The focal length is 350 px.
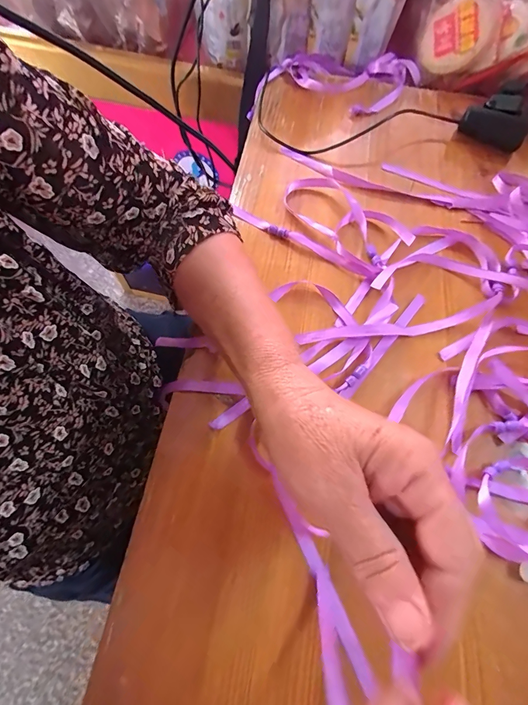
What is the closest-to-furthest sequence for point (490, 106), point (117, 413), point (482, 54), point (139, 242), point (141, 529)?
1. point (141, 529)
2. point (139, 242)
3. point (117, 413)
4. point (490, 106)
5. point (482, 54)

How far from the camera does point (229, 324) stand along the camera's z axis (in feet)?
0.715

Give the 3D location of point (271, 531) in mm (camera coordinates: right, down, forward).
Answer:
(5, 126, 247)

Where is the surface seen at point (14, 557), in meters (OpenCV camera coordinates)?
(-0.198, 0.163, 0.278)

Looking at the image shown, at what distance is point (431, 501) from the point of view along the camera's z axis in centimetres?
14.0

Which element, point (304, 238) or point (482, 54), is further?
point (482, 54)

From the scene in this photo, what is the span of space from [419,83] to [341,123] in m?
0.150

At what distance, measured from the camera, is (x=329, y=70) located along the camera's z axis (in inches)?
19.07

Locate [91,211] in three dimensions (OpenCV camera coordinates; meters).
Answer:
(-0.117, -0.095, 0.238)

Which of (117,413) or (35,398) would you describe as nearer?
(35,398)

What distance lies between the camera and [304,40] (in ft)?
1.606

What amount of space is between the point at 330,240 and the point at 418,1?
42.3 cm

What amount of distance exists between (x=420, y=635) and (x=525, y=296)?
1.031ft

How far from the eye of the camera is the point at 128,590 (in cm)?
23.2

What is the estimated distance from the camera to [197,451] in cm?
27.4

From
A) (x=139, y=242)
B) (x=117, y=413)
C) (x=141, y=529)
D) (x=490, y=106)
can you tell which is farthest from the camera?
(x=490, y=106)

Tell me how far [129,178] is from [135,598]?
0.928ft

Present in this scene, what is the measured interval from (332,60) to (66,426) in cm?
56.4

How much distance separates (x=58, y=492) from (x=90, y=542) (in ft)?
0.475

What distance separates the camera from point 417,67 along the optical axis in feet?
1.516

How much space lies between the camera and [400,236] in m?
0.348

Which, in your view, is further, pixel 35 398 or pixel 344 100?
pixel 344 100

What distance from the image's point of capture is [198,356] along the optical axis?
30.3cm
